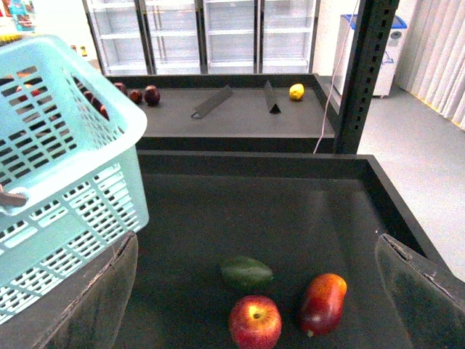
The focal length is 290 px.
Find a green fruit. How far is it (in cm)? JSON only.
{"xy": [244, 273], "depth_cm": 51.7}
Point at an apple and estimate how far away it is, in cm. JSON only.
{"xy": [256, 323], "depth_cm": 43.0}
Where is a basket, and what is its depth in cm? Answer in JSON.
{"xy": [68, 158], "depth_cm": 49.6}
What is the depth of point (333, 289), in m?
0.476
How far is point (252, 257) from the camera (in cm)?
59.0
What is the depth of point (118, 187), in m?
0.326
